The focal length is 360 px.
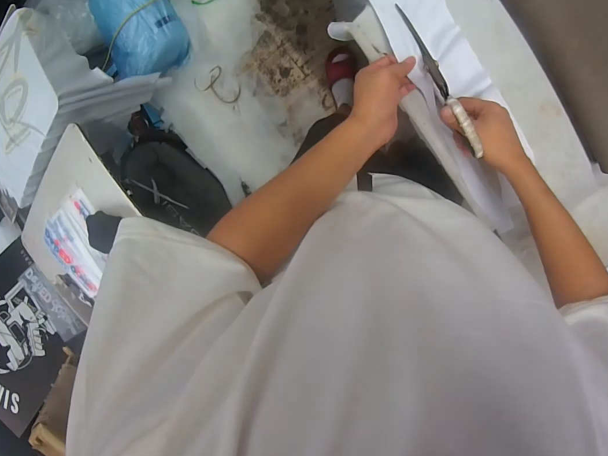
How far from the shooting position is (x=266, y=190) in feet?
1.25

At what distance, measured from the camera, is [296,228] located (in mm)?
379

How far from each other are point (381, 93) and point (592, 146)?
35.5 centimetres

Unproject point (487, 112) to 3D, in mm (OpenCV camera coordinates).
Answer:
(228, -147, 393)

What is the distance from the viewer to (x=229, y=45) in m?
1.22

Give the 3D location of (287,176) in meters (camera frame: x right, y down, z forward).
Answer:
(-0.019, -0.056, 0.385)

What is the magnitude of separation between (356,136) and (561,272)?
30.0cm

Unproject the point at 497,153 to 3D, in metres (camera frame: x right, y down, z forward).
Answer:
(0.232, -0.091, 0.382)

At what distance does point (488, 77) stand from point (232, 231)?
39.4 cm

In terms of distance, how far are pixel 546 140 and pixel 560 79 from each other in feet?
0.34

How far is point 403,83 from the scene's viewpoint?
45.9cm

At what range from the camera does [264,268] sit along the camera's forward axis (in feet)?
1.18

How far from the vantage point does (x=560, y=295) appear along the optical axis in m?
0.35

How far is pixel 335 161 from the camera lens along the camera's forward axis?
1.318 feet

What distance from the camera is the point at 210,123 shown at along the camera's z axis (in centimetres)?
134.4

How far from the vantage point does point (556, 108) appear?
1.384 ft

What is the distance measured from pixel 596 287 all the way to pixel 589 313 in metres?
0.07

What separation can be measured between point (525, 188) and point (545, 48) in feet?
0.69
